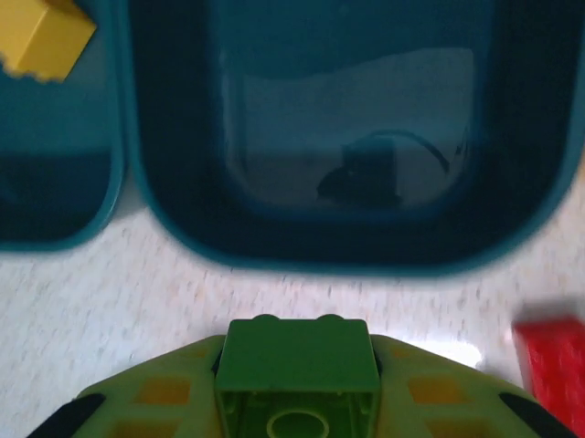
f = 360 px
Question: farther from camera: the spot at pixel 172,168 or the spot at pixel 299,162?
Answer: the spot at pixel 299,162

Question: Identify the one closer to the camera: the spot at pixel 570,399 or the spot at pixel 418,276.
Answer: the spot at pixel 418,276

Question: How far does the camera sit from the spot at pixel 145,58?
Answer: 14.8cm

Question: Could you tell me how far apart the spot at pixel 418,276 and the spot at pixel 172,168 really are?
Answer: 11.6cm

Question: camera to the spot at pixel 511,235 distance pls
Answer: 12.6cm

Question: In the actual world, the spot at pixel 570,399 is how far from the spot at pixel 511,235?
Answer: 10.9cm

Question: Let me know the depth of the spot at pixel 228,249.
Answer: 15.4cm

